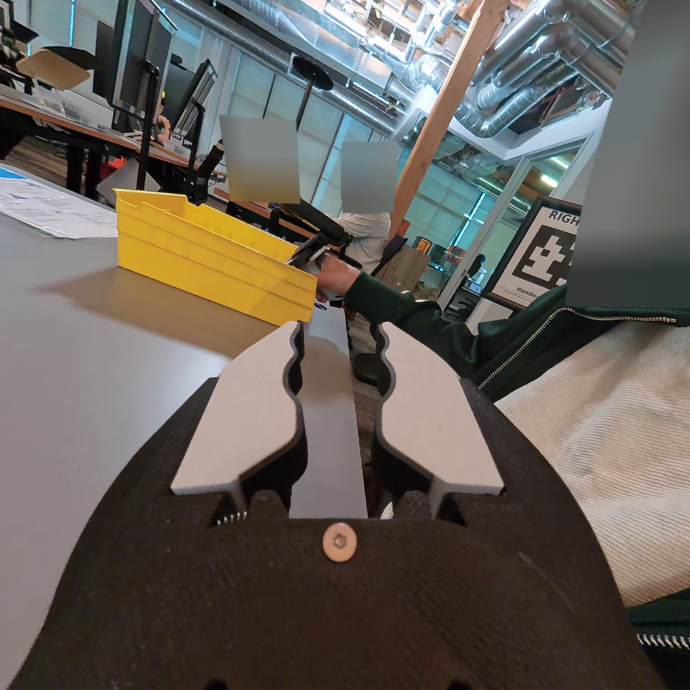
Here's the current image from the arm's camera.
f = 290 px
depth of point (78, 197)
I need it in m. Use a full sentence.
From where the picture was taken, point (78, 197) is about 0.595 meters away.
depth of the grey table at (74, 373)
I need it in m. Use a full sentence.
From where the picture was taken, the grey table at (74, 373) is about 0.230 meters away.
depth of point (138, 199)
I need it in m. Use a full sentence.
From where the picture was taken, point (138, 199) is about 0.417 meters away.
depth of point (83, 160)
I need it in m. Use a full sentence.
From where the picture was taken, point (83, 160) is about 2.415 meters away.
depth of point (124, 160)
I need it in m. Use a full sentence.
From where the picture was taken, point (124, 160) is about 3.629 meters away.
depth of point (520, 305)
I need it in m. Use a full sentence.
From where the picture was taken, point (520, 305) is about 0.859 meters away.
